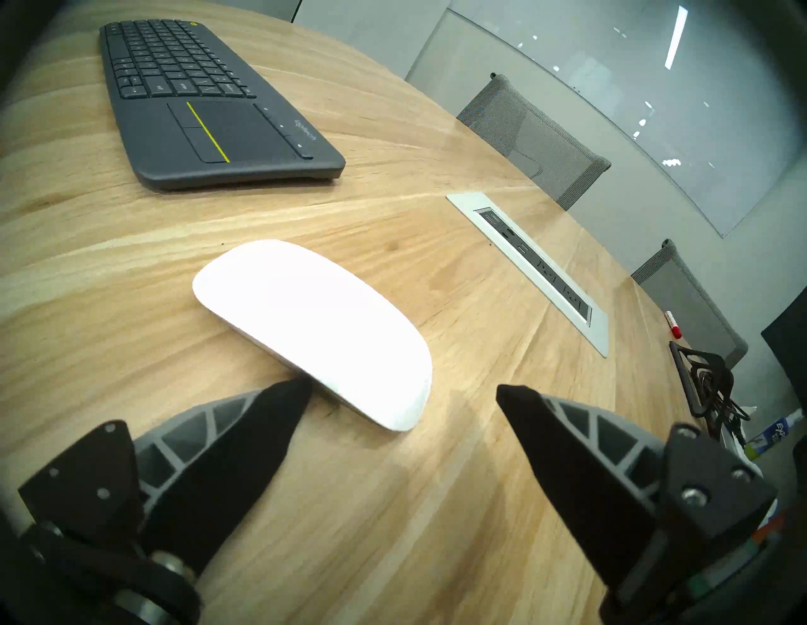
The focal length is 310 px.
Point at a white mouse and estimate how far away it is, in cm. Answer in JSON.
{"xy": [301, 306], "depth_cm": 11.9}
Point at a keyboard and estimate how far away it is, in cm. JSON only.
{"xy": [200, 120], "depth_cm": 17.1}
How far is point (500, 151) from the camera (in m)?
0.892
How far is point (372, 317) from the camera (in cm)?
13.2
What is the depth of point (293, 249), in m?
0.137
